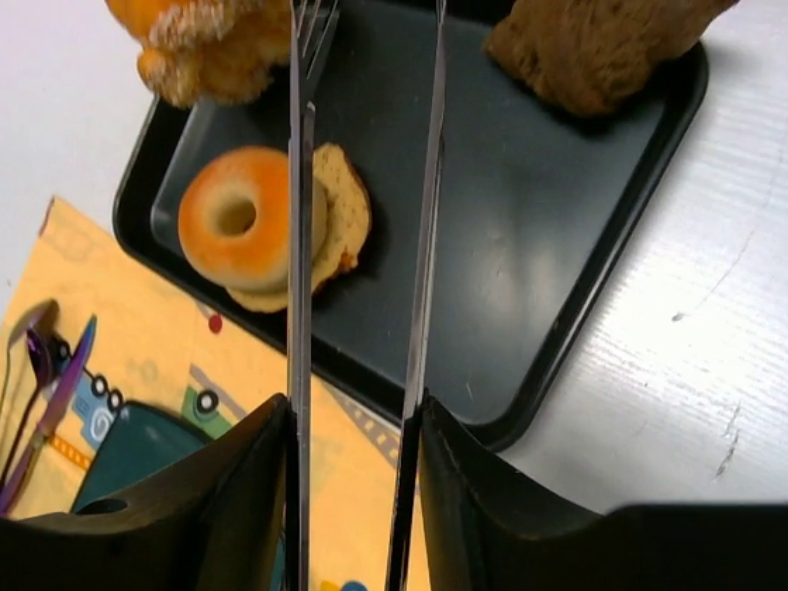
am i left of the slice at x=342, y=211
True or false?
False
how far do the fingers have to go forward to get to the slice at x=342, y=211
~18.2 centimetres
